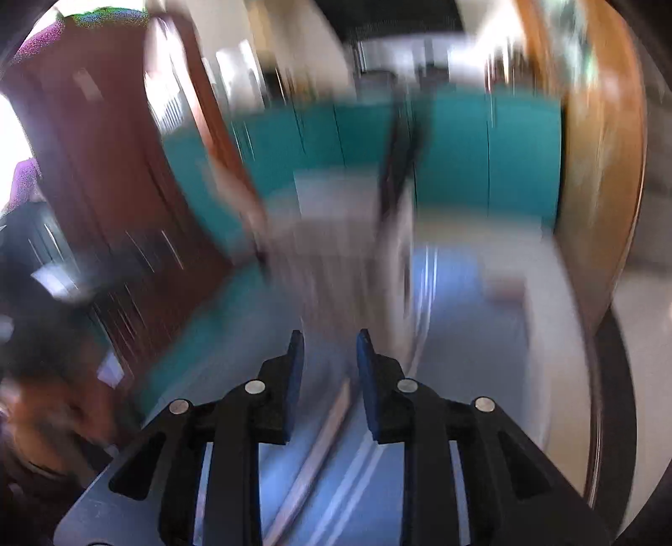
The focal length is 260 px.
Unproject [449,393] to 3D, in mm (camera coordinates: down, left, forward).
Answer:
(113, -108, 204)

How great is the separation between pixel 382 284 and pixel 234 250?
9.16 inches

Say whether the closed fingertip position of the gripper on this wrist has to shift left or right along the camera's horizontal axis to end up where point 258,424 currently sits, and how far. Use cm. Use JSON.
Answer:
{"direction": "left", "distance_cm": 2.0}

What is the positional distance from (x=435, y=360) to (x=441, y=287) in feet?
0.345

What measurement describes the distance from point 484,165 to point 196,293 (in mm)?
1350

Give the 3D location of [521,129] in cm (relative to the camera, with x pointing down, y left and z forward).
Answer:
(-68.6, -91.4, 85.4)

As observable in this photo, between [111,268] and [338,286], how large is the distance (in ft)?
0.791

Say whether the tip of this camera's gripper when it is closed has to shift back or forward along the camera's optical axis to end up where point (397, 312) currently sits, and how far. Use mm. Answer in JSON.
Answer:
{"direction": "forward", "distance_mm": 101}

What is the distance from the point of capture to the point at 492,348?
21.9 centimetres

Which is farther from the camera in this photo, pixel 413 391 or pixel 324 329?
pixel 324 329

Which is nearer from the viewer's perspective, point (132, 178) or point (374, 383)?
point (374, 383)

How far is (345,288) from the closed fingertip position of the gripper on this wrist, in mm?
104

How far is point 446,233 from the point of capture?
1.213 meters

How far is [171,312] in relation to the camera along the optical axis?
0.260 metres

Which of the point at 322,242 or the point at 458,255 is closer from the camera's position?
the point at 322,242

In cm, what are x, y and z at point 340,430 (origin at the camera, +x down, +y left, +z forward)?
(14.4, -0.7, 20.4)

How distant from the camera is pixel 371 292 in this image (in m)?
0.218

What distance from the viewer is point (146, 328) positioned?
23.0cm

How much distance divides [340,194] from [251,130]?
2.596 feet

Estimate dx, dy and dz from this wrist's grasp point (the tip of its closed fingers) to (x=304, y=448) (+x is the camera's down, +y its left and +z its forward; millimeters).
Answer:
(123, 27, 64)

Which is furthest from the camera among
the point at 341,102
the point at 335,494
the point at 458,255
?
the point at 341,102

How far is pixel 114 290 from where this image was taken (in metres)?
0.200

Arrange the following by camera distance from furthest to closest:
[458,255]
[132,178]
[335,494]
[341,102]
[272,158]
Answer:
1. [341,102]
2. [272,158]
3. [458,255]
4. [132,178]
5. [335,494]

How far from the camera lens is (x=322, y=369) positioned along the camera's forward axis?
0.873 feet

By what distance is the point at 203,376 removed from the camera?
0.273 meters

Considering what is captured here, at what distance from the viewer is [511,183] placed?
1.043 metres

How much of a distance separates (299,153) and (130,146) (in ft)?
3.179
